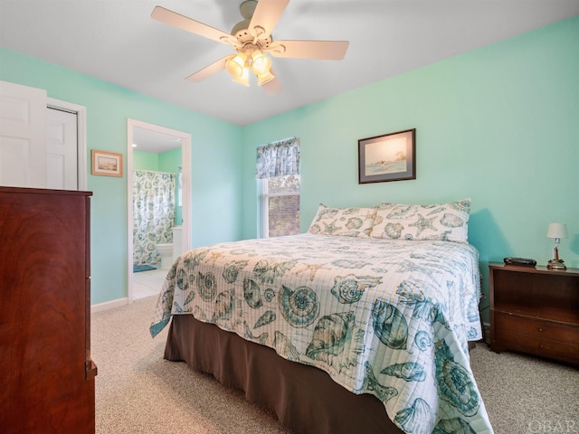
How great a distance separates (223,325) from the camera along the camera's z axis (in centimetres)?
144

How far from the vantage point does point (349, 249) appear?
1737 mm

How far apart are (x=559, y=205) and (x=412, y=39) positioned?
1755 mm

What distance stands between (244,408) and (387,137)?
2726mm

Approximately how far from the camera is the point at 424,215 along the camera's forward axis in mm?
2303

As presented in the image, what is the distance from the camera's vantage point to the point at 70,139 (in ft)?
8.76

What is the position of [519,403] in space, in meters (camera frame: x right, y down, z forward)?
(1.19, 0.97, 1.37)

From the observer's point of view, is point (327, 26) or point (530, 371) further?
point (327, 26)

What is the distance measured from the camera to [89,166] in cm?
275

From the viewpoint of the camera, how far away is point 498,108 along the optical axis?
7.43 feet

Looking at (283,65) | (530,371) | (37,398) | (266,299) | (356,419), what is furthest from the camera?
(283,65)

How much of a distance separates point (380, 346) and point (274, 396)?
2.16 feet

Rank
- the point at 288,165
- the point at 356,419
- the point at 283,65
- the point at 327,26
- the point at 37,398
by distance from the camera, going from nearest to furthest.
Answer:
the point at 37,398 → the point at 356,419 → the point at 327,26 → the point at 283,65 → the point at 288,165

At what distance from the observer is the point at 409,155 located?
8.99ft

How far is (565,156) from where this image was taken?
2.00 meters

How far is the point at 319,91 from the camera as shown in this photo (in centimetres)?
317

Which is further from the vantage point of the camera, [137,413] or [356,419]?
[137,413]

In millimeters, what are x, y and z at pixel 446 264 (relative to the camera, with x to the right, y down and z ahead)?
(768, 232, 1296)

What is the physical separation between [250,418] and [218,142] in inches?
141

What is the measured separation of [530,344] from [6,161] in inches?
160

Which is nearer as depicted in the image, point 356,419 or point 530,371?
point 356,419

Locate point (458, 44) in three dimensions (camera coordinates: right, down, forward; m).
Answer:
(1.47, -1.50, 2.30)

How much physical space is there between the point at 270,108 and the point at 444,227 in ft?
8.70
